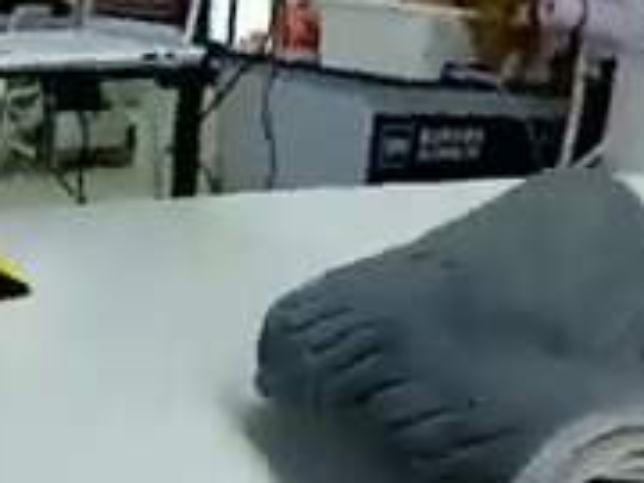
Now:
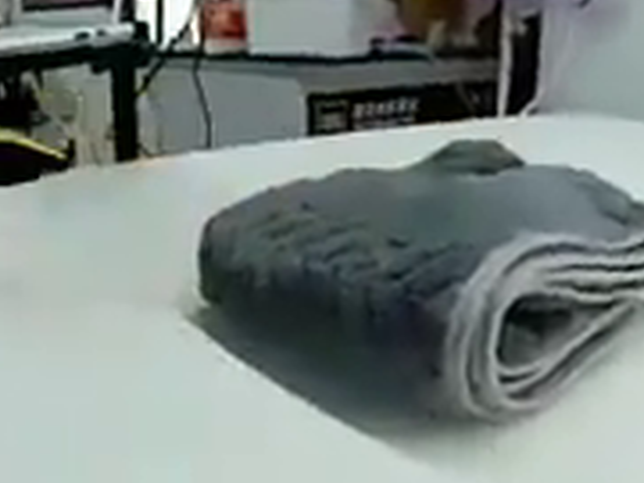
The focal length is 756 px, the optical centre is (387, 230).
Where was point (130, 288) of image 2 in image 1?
[171, 357]
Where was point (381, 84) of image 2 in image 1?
[449, 110]
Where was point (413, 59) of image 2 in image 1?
[484, 89]
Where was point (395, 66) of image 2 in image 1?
[465, 95]
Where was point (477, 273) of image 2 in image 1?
[535, 461]
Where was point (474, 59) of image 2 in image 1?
[545, 96]
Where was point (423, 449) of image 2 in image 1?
out of view
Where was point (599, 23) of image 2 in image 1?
out of view
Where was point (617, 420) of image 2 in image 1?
out of view
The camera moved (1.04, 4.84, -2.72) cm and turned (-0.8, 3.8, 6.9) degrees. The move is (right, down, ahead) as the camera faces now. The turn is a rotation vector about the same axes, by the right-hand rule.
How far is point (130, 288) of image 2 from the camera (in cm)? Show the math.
Match in image 1: (171, 357)
Lens distortion: too large to triangulate
Estimated depth ≈ 39.7 cm
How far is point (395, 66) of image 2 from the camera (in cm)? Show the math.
Match in image 1: (465, 95)
Lens distortion: small
Without the rotation = (465, 95) rotated by (0.8, -3.8, -6.9) degrees = (397, 79)
Disparity in y = 79 - 66 = 13 px
Pixels from centre = 79 - 230 = -151 px
Depth = (focal length * move down - pixels from centre * move ahead) / disparity = (756 * 4.84 - (-151) * (-2.72)) / 13 = (3659.04 - 410.72) / 13 = 3248.32 / 13 = 249.9 cm
